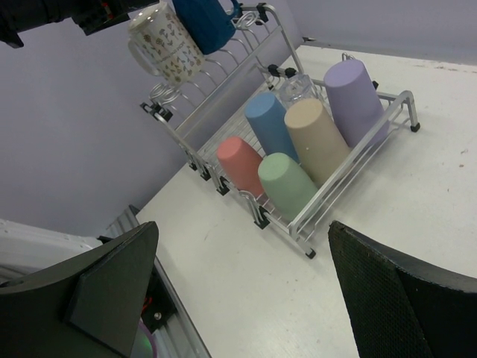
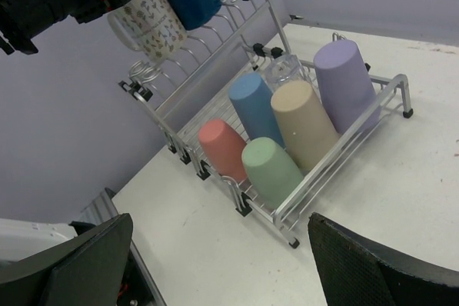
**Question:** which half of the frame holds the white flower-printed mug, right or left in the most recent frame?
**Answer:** Left.

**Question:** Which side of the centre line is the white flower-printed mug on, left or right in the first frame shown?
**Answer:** Left.

